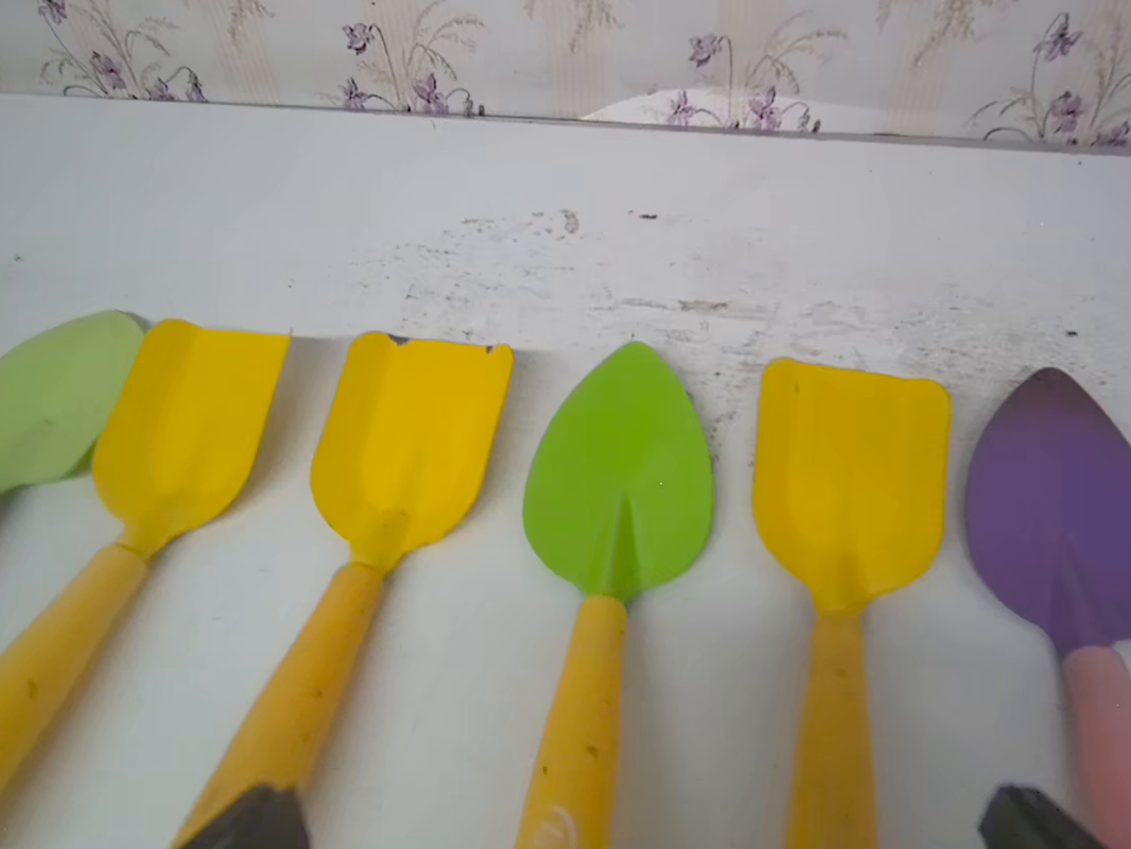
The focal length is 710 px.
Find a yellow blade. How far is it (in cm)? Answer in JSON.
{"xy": [856, 433], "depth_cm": 29.4}
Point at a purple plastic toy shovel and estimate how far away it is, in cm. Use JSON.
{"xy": [1068, 531], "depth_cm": 27.9}
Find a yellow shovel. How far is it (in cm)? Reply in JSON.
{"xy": [177, 446], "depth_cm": 29.5}
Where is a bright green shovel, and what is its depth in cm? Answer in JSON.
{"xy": [615, 513], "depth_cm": 27.9}
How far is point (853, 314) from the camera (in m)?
0.361
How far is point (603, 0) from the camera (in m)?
0.466
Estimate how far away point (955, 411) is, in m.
0.320
